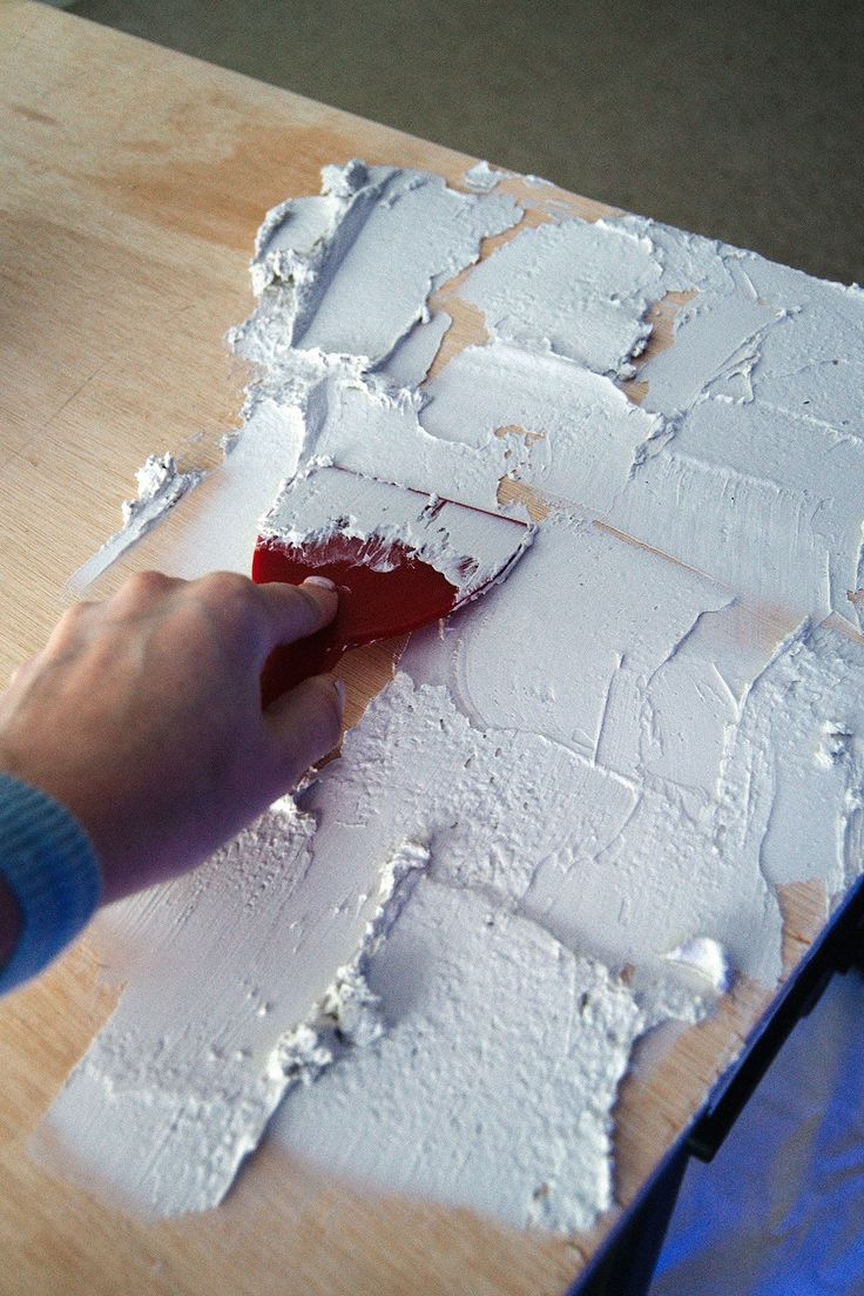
1. In this image, is the red plastic scraper over 10 inches away from the camera?
Yes.
2. Give the 3D distance separating the surface at (71, 294) and the red plastic scraper @ (377, 560). Use inches.
8.1
3. The surface at (339, 236) or the surface at (186, 668): which one is nearer the camera?
surface at (186, 668)
4. please estimate depth for the surface at (708, 573)
Use inches.
19.4
5. Give the 3D distance separating the surface at (339, 236) and the surface at (186, 668). Use inches.
9.8
6. Please tell me the depth of the surface at (71, 294) as seen from the camera. Use inches.
23.6
